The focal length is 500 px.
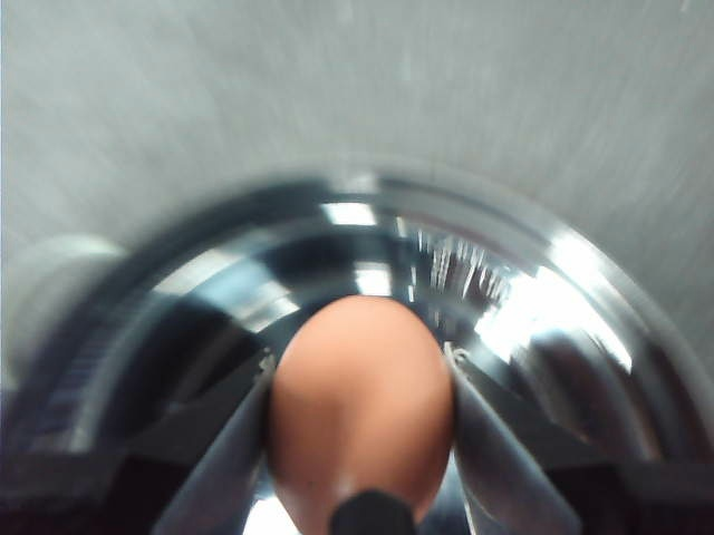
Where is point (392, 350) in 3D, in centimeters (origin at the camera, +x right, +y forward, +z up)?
(0.6, 11.2, -1.9)

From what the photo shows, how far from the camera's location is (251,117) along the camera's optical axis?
0.372 m

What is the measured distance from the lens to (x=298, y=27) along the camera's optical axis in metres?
0.400

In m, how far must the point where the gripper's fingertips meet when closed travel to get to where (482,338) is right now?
0.086

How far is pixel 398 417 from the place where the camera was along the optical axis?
0.103 m

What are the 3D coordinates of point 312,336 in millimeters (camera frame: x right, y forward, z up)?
(-12, 117, -16)

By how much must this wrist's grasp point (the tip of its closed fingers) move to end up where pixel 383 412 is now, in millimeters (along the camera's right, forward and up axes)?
(4, -31, -4)

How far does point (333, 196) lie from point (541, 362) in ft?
0.331

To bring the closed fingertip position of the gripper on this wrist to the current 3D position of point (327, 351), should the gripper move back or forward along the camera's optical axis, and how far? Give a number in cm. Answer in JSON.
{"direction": "back", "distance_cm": 2.2}

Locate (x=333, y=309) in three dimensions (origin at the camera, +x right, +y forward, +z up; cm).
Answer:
(-0.8, 12.5, -1.1)

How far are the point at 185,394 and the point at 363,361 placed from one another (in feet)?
0.421

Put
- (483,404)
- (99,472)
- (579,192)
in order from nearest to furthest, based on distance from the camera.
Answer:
(99,472), (483,404), (579,192)

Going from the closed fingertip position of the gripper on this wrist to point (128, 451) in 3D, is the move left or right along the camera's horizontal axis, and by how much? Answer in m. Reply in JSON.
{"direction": "left", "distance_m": 0.036}

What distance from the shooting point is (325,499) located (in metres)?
0.098

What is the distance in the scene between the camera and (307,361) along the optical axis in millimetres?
112

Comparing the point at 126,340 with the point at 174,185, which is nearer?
the point at 126,340

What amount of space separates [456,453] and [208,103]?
1.104 feet

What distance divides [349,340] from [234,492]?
1.59 inches

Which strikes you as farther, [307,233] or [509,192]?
[509,192]

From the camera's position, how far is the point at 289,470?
0.105 metres

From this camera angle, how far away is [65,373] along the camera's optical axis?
0.587 ft

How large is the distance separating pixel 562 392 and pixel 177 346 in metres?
0.149

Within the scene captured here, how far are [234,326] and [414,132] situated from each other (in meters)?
0.206

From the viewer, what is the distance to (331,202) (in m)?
0.187

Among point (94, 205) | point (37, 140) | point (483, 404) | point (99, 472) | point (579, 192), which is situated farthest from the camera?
point (37, 140)

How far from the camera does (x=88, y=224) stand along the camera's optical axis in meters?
0.351

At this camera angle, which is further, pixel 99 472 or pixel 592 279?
pixel 592 279
